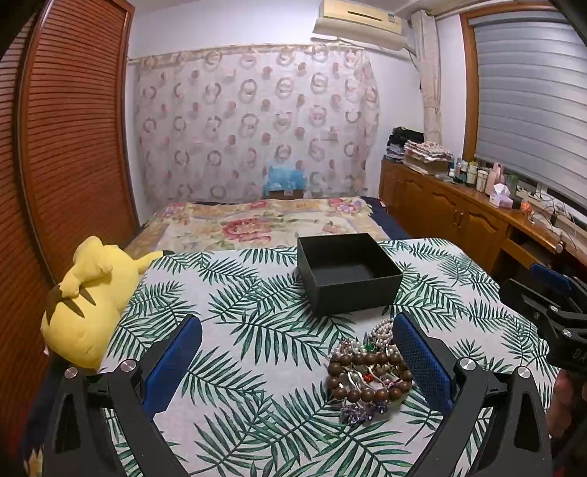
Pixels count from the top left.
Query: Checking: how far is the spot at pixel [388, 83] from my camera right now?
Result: Around 6.1 feet
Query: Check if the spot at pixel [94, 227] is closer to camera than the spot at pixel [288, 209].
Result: Yes
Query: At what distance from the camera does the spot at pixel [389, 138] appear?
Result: Around 6.9 feet
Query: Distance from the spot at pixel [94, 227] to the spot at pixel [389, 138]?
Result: Around 8.2 feet
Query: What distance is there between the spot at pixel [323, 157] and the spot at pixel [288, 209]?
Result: Around 3.1 feet
